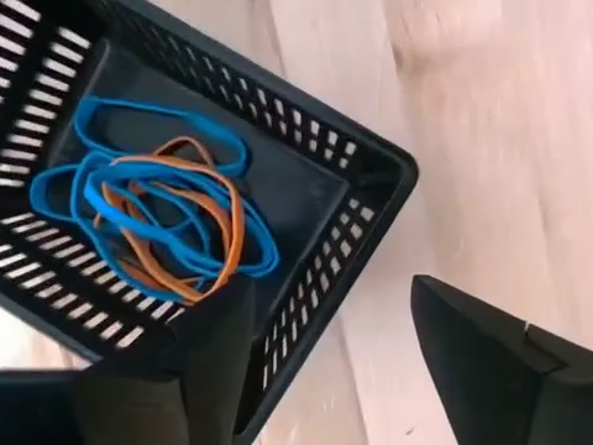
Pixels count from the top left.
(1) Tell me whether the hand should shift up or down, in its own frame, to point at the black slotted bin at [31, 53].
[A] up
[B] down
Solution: A
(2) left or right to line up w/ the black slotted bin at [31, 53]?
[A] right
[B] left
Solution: B
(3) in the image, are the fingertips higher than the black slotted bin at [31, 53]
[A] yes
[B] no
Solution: B
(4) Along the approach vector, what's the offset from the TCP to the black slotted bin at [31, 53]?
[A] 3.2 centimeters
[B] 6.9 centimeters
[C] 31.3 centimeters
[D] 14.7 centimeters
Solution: B
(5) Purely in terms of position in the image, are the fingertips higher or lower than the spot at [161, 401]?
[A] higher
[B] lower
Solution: A
